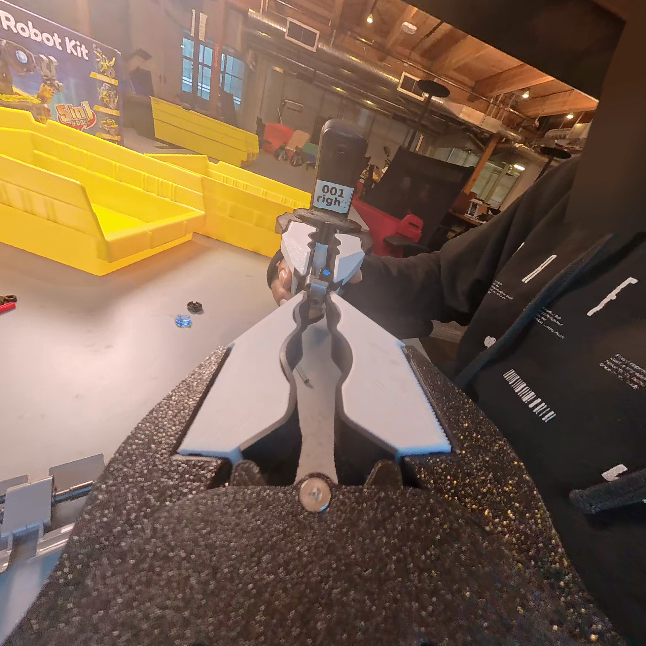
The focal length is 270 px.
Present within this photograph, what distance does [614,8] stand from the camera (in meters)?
2.657

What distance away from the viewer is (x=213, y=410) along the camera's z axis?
73mm

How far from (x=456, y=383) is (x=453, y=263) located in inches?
8.56

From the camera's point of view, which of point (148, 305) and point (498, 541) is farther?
point (148, 305)

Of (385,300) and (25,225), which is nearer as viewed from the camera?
(25,225)

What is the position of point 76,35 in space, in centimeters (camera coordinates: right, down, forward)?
(-38.6, -45.1, 42.6)

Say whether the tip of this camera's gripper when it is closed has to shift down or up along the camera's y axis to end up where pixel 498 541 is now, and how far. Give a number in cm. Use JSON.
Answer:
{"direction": "down", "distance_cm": 5.2}

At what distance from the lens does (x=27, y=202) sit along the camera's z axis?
10.46 inches

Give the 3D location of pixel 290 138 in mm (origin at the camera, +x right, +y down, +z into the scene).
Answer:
(-354, -2010, 2952)

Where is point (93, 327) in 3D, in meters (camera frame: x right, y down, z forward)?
(-0.210, 0.004, 0.248)

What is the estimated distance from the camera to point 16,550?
12.5 centimetres

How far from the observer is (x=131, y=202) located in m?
0.449

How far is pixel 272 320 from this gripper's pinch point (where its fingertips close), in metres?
0.049

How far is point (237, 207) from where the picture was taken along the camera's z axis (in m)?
0.457

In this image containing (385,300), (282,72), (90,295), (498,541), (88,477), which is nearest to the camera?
(498,541)

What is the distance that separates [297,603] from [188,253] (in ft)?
1.505

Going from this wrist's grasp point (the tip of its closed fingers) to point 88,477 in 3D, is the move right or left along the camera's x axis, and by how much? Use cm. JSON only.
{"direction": "left", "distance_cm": 13.4}

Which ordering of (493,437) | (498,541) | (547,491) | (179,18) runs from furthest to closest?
(179,18) → (547,491) → (493,437) → (498,541)

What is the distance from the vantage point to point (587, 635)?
0.131 ft

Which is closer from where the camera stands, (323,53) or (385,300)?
(385,300)

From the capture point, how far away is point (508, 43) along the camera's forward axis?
118.93 inches

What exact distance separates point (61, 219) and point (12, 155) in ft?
0.943

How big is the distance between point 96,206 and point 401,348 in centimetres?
58.2

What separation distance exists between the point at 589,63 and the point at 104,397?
5.148 m

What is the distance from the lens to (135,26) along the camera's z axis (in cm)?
51.3

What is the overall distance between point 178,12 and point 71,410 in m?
4.256

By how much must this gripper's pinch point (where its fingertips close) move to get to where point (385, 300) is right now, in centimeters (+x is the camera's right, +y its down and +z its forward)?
(9.7, -2.0, 26.9)
